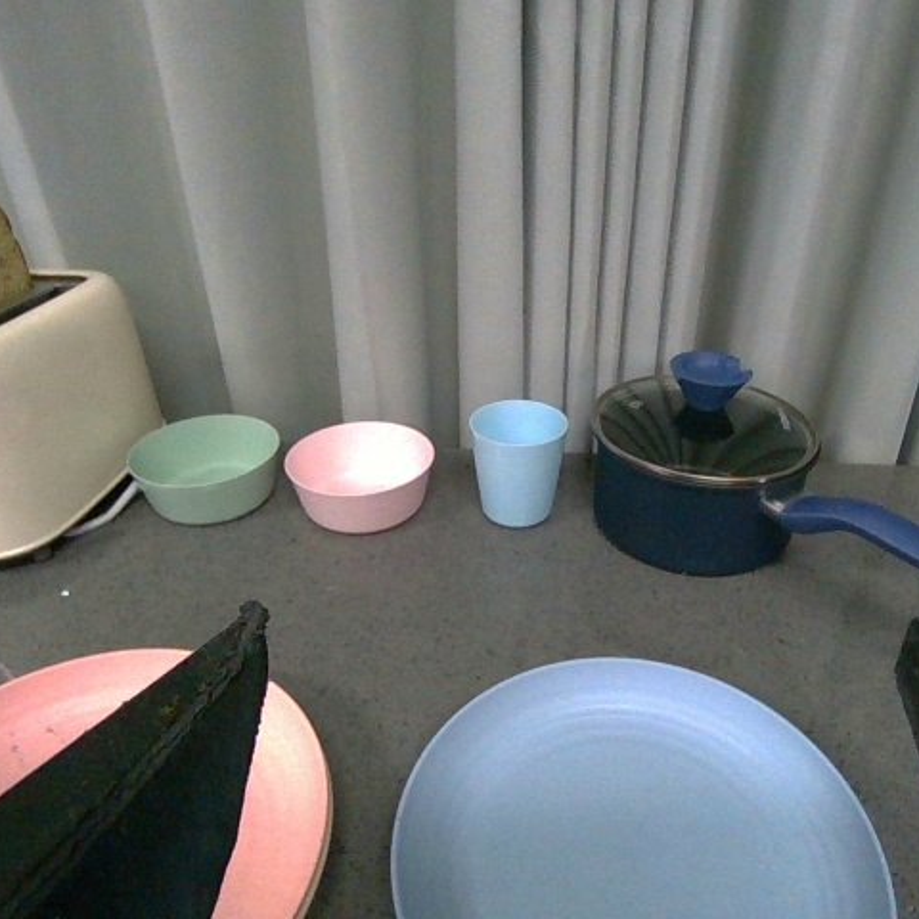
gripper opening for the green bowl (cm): 11.0
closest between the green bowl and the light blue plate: light blue plate
